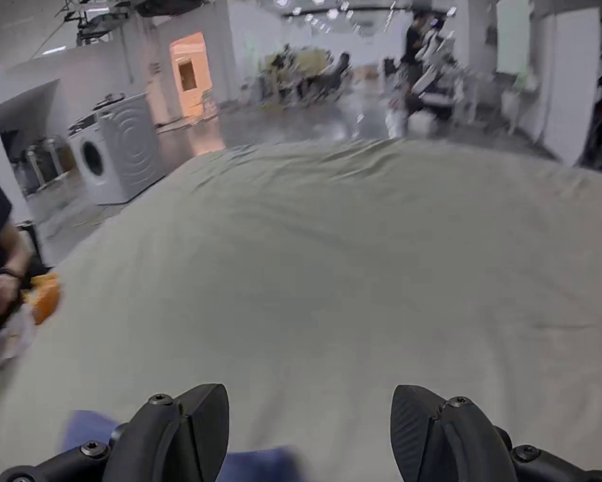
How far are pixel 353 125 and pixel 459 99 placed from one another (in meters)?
1.911

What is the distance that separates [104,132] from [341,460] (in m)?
2.404

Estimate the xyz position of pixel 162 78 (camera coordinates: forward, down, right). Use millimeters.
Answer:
(5809, -4378, -3655)

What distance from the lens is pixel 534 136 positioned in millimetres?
2502

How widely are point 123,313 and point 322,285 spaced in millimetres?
311

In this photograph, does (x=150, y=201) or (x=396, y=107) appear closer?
(x=150, y=201)

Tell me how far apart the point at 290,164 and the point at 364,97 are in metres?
5.567

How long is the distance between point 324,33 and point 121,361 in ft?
23.876

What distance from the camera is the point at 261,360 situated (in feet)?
0.913

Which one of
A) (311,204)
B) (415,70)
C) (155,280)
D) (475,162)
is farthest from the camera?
(415,70)

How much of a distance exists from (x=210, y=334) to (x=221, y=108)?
703.9 cm

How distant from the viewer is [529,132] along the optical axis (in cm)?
263.7

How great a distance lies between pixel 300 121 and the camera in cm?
387.4

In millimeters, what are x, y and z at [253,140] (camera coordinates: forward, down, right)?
(3263, -1280, -604)

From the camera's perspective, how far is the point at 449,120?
329.4 centimetres

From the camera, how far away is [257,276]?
396mm

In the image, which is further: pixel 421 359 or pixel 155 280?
pixel 155 280

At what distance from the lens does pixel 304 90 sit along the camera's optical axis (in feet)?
17.900

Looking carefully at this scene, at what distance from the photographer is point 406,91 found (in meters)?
3.412

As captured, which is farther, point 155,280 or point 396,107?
point 396,107

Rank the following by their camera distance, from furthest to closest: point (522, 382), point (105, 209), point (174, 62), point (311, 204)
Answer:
point (174, 62)
point (105, 209)
point (311, 204)
point (522, 382)

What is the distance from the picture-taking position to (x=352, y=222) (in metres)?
0.488

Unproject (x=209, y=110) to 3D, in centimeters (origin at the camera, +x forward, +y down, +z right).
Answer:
(563.4, -305.2, -211.0)
